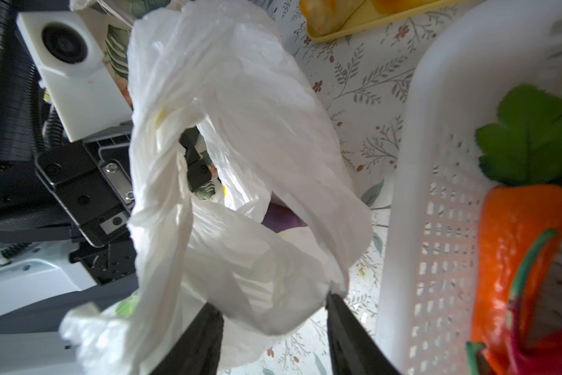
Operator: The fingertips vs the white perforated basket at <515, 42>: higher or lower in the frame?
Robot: Lower.
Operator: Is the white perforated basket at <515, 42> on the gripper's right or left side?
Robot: Right.
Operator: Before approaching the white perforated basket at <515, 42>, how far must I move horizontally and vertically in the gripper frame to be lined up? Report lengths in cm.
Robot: 11.7cm right, then 9.9cm up.
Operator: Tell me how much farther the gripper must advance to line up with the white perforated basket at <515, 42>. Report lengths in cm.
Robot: About 5.7cm.
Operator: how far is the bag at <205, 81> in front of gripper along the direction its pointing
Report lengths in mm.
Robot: About 38mm.
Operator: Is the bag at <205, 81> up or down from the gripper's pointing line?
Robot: Up.
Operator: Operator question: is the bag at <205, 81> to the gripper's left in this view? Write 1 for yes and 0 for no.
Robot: 1
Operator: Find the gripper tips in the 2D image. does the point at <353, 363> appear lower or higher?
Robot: Lower.
